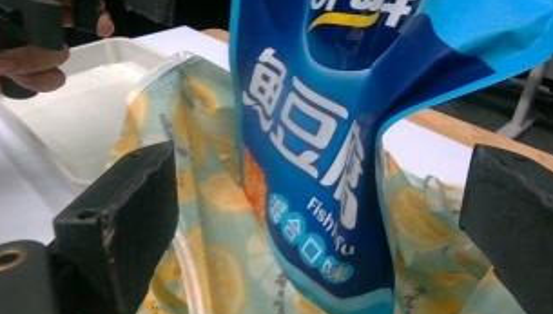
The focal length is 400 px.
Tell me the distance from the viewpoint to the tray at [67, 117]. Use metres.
Looks like 0.476 m.

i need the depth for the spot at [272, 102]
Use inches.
It's about 8.3 in away.

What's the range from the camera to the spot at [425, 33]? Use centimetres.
That's 13.1 cm.

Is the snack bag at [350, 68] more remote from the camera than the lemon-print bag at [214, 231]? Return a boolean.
False

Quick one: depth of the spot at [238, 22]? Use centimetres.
It's roughly 22.8 cm from the lens.

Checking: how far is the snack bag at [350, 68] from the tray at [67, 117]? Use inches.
Best guess: 16.5 in.

